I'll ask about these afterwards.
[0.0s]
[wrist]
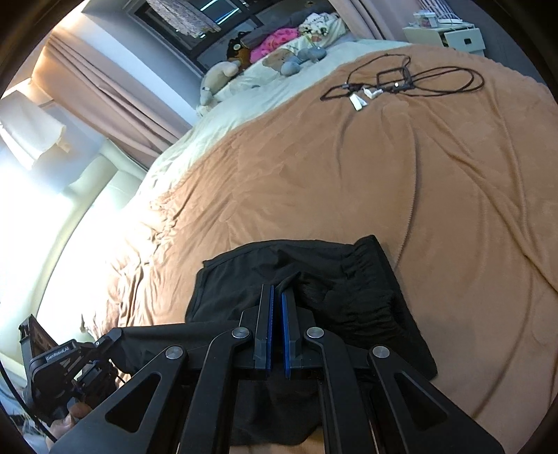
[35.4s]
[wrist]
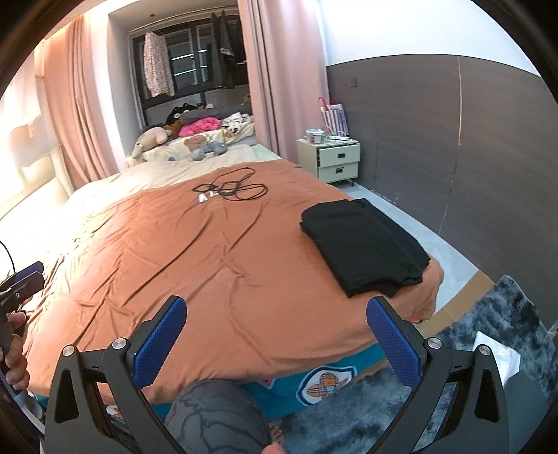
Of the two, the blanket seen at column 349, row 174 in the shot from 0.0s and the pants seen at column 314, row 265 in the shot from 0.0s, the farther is the blanket.
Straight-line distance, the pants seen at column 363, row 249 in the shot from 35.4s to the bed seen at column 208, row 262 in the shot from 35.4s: 30.9 cm.
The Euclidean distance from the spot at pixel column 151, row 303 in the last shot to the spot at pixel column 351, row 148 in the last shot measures 172.3 cm.
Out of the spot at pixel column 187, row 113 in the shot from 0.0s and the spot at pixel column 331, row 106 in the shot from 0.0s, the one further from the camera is the spot at pixel column 187, row 113 in the shot from 0.0s.
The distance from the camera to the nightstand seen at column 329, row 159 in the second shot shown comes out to 162.4 cm.
